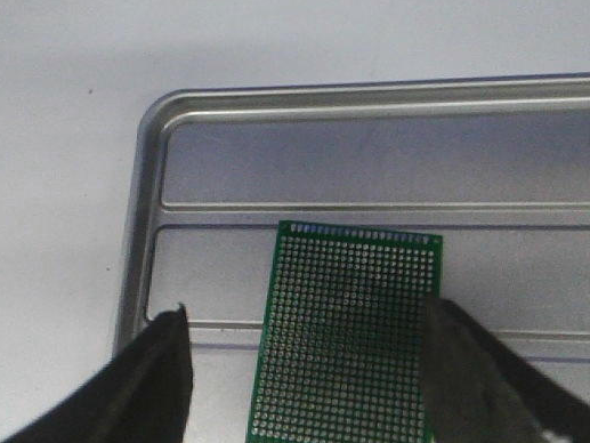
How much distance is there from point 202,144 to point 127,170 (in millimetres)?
34

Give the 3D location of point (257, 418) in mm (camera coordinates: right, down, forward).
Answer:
(-13, 67, 195)

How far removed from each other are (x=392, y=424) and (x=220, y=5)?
7.32 inches

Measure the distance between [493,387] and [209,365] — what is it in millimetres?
138

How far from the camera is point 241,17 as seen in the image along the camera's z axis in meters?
0.246

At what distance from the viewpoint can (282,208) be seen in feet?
0.708

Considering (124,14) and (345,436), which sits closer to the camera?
(345,436)

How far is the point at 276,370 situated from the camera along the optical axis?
19.9 cm

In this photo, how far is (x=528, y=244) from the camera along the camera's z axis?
0.652 ft

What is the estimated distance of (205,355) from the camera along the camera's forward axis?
20.5 centimetres

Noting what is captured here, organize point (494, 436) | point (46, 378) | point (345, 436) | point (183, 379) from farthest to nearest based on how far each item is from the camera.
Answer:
point (46, 378)
point (345, 436)
point (183, 379)
point (494, 436)

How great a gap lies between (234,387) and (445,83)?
0.137 m

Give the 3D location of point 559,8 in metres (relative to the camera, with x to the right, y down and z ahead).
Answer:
(0.107, -0.086, 0.225)

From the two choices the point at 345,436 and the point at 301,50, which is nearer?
the point at 345,436

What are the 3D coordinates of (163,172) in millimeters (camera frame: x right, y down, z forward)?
(-53, -20, 226)

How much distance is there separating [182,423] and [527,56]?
0.190m

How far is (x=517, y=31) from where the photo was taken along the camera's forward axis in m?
0.225

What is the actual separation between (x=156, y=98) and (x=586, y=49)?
0.175 metres

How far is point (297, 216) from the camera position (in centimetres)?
21.4

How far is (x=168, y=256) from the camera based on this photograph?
217 millimetres

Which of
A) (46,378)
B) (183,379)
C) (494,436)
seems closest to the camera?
(494,436)

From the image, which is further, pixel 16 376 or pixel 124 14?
pixel 124 14

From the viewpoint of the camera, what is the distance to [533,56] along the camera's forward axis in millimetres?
220
